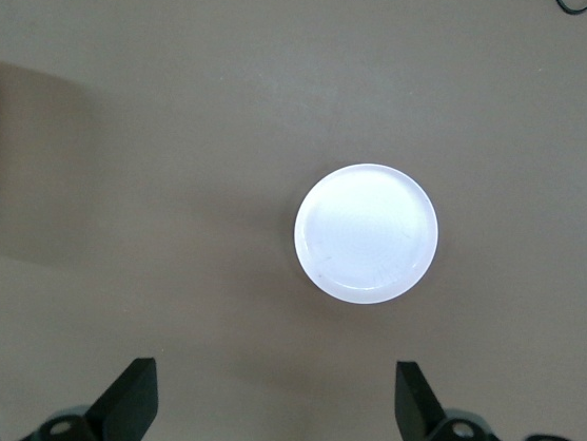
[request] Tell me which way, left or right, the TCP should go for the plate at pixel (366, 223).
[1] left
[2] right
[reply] [2] right
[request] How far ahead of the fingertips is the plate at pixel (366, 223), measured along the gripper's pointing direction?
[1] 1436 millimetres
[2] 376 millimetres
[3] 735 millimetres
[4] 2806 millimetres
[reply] [2] 376 millimetres
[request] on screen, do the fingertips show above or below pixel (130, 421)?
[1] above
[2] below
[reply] [1] above
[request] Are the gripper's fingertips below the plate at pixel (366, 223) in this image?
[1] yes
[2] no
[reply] [1] yes
